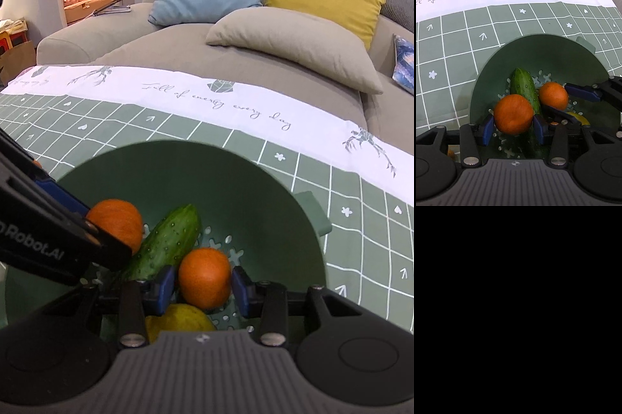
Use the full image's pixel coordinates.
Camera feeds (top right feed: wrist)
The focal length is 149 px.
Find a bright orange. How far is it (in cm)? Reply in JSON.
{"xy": [513, 116], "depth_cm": 13.9}
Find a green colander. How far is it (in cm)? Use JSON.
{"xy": [494, 69], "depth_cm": 17.0}
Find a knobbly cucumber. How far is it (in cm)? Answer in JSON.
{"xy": [524, 89], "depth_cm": 19.8}
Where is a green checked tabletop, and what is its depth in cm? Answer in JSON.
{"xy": [435, 49], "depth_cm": 22.3}
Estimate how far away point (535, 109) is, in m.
0.192
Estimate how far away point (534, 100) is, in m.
0.197
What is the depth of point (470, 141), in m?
0.079
